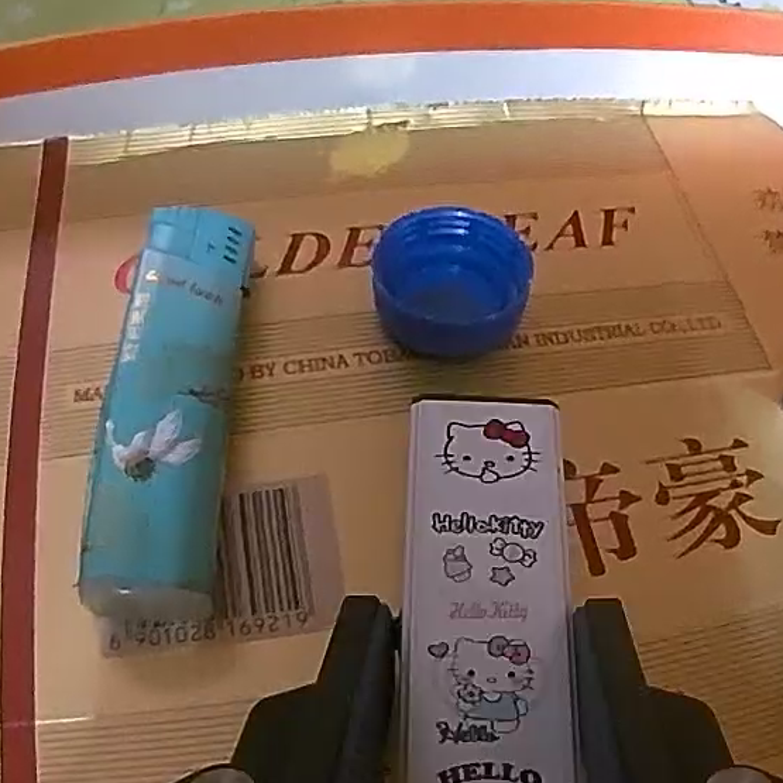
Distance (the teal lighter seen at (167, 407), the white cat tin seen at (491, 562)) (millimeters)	60
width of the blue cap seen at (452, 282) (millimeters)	30
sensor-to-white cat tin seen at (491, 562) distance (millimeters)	126
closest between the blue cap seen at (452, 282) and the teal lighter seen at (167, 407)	teal lighter
